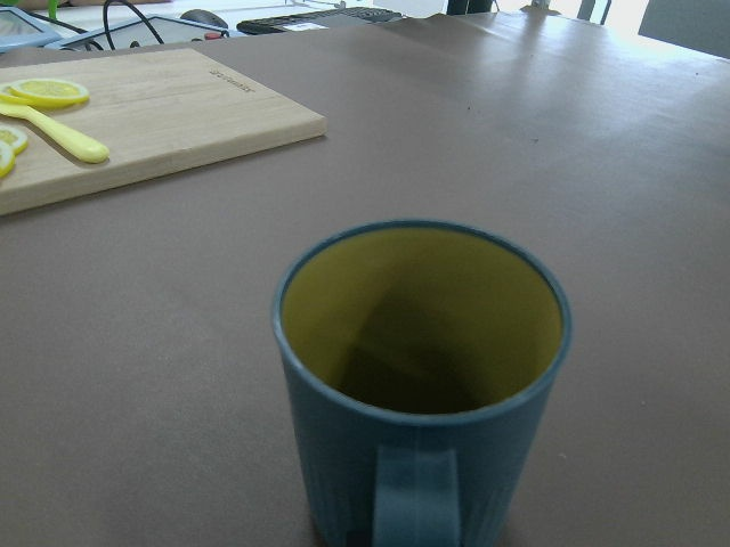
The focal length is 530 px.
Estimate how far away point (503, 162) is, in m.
0.492
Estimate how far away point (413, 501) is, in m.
0.114
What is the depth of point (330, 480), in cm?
15.4
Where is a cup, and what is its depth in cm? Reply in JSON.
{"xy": [422, 331], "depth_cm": 19.9}
